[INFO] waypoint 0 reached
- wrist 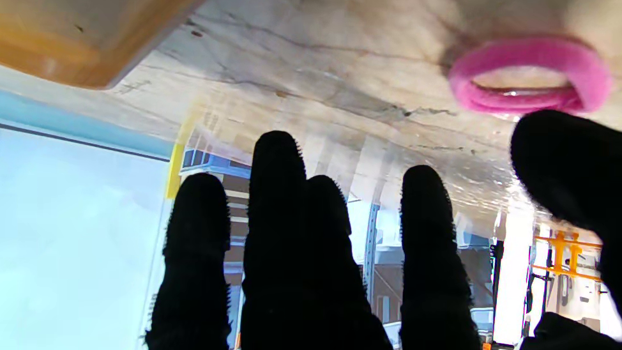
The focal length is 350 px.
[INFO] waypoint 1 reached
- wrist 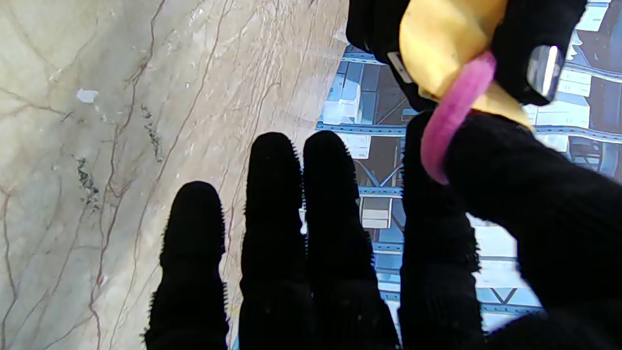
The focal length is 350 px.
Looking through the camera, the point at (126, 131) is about 8.7 in away.
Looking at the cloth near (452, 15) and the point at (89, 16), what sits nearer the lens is the cloth near (452, 15).
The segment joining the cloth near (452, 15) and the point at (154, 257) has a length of 10.2 in.
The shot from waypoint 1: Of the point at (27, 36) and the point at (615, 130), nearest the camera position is the point at (27, 36).
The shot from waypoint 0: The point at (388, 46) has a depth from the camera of 3.9 in.
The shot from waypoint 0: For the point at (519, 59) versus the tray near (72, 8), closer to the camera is the point at (519, 59).
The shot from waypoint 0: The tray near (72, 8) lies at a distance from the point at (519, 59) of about 5.1 in.
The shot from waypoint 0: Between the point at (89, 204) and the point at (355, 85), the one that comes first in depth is the point at (355, 85).
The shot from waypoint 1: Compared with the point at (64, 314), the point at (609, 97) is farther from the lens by 17.7 in.
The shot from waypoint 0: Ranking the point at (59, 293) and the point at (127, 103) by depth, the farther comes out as the point at (59, 293).
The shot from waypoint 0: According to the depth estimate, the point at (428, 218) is 5.0 in from the camera.
